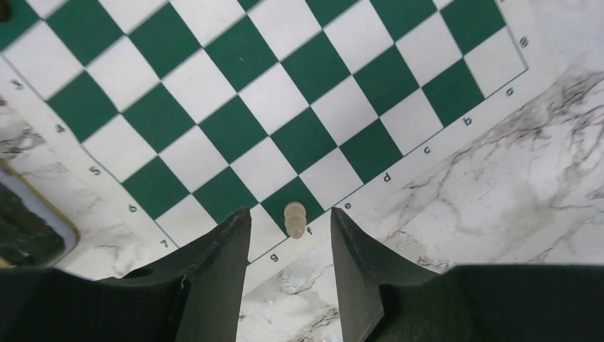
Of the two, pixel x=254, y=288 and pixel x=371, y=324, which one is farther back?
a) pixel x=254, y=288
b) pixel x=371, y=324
a)
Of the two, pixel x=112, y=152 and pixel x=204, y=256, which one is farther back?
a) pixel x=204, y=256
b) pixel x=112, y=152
b)
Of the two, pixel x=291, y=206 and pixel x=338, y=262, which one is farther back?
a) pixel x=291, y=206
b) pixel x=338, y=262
a)
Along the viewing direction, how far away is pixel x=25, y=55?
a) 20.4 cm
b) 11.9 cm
a)
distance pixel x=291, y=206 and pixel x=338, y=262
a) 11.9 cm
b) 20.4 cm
a)
